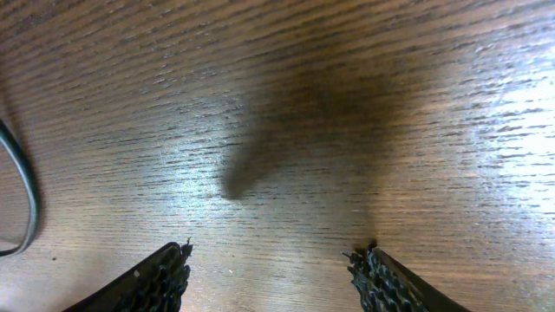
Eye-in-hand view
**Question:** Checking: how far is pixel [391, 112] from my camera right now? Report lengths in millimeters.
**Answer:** around 70 mm

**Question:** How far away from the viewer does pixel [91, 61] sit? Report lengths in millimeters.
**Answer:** around 87 mm

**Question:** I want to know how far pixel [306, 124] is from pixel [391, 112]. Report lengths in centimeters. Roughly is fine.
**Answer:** around 2 cm

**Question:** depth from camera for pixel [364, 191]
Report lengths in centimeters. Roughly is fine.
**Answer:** around 9 cm

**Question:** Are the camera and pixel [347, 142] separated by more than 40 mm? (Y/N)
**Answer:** Y

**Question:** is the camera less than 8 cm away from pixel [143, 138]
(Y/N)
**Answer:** N

